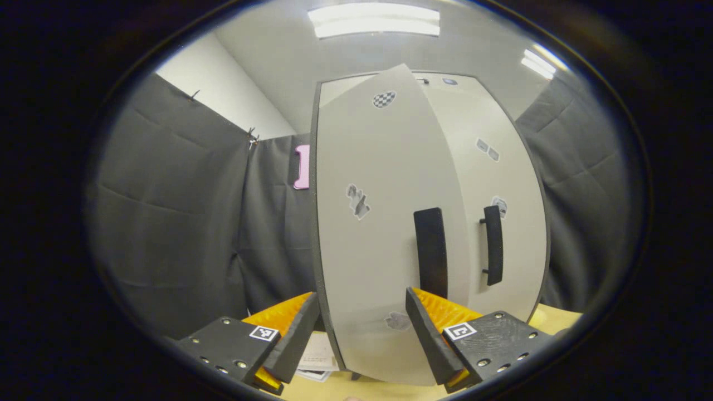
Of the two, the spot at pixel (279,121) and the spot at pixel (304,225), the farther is the spot at pixel (279,121).
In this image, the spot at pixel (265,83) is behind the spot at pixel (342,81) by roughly 1139 millimetres.
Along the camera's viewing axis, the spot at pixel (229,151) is 858 millimetres out.
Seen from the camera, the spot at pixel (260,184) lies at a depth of 933 millimetres.
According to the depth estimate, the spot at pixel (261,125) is 1740 millimetres from the camera.
